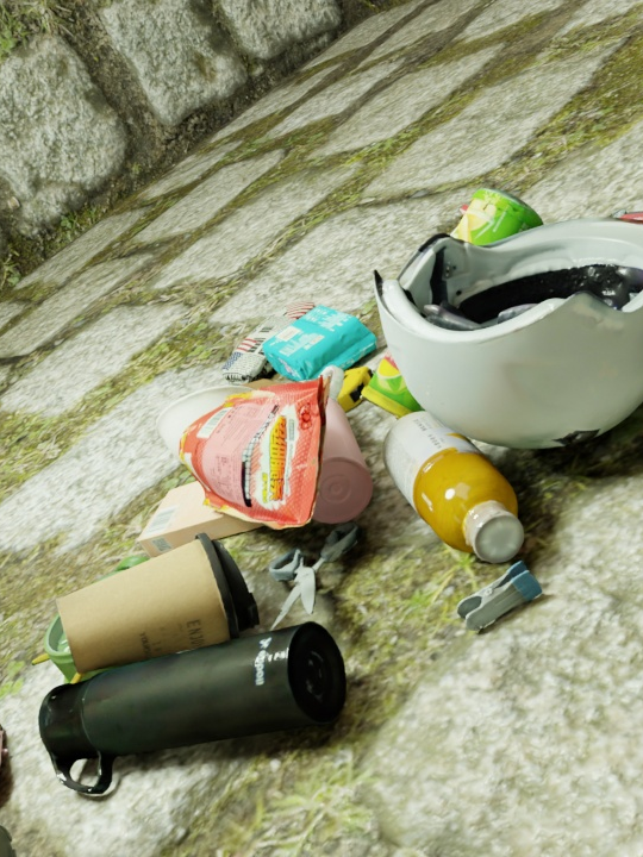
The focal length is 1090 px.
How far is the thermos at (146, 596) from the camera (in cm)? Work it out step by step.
Edge pixels: (69, 652), (242, 575)
Real size across the line of sight: about 14.8 cm
Size in the image = sqrt((242 - 69)^2 + (652 - 575)^2) = 189 px
Distance = focal length * real size / size in the image = 1090 * 14.8 / 189 = 85.4 cm
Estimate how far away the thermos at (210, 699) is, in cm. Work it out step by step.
Edge pixels: (46, 750), (342, 657)
Real size across the line of sight: about 22.3 cm
Size in the image = sqrt((342 - 46)^2 + (750 - 657)^2) = 310 px
Distance = focal length * real size / size in the image = 1090 * 22.3 / 310 = 78.4 cm
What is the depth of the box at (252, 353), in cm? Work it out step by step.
Edge pixels: (294, 302), (235, 383)
Real size across the line of sight: about 12.4 cm
Size in the image = sqrt((294 - 235)^2 + (383 - 302)^2) = 100 px
Distance = focal length * real size / size in the image = 1090 * 12.4 / 100 = 135.2 cm
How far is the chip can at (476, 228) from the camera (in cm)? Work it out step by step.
Edge pixels: (513, 195), (374, 405)
Real size across the line of sight: about 22.5 cm
Size in the image = sqrt((513 - 374)^2 + (405 - 195)^2) = 252 px
Distance = focal length * real size / size in the image = 1090 * 22.5 / 252 = 97.3 cm
